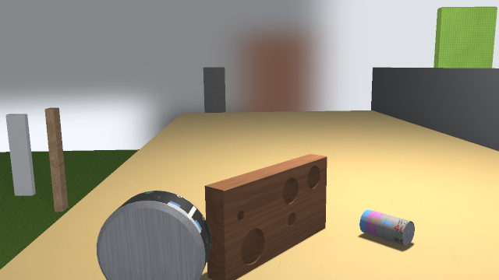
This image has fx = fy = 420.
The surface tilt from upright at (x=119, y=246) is 0°.
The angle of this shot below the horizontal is 10°.
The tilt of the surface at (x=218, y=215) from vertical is 0°.
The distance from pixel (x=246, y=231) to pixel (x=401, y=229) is 16 centimeters.
